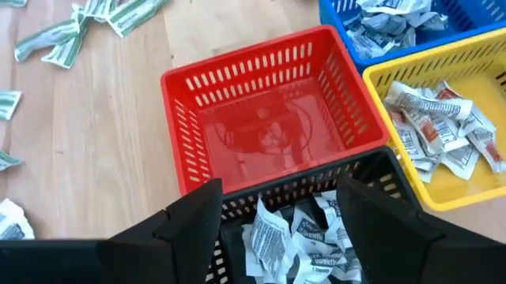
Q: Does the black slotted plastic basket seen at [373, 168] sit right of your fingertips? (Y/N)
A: Y
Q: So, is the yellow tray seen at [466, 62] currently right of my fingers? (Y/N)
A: Y
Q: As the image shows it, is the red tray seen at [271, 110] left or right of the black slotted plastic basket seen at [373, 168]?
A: Left
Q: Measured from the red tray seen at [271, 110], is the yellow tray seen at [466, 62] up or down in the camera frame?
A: Up
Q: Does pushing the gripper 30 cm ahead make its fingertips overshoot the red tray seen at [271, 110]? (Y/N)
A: Y
